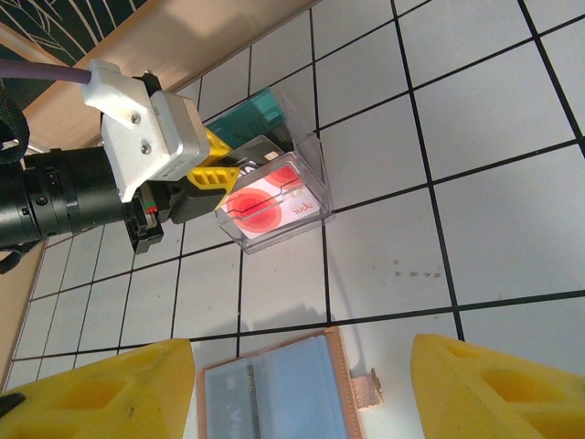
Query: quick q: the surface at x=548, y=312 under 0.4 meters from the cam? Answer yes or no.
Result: yes
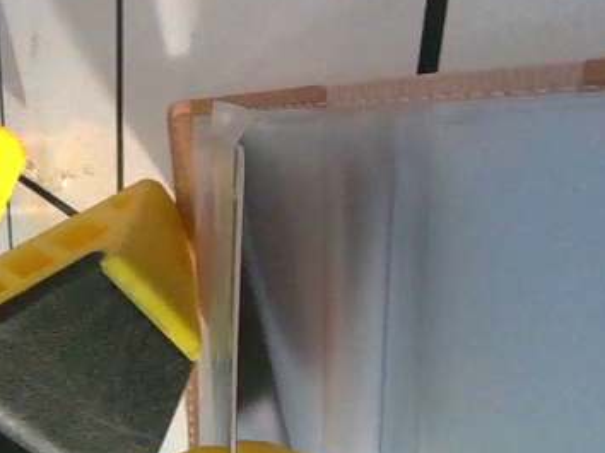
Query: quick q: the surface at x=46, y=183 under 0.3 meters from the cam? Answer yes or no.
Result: yes
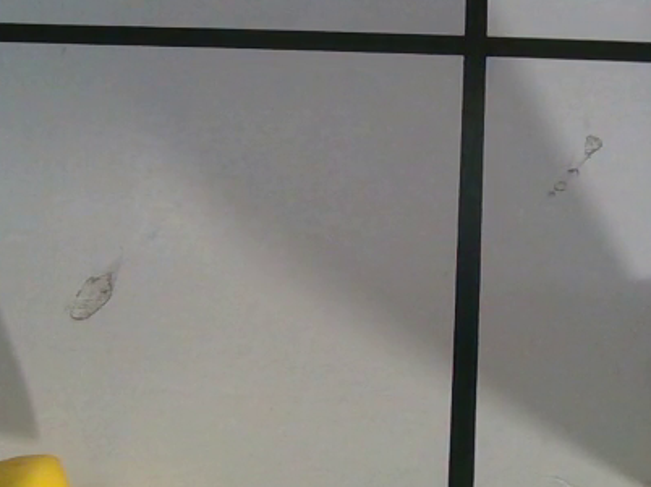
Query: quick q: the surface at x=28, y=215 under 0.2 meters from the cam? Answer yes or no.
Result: yes
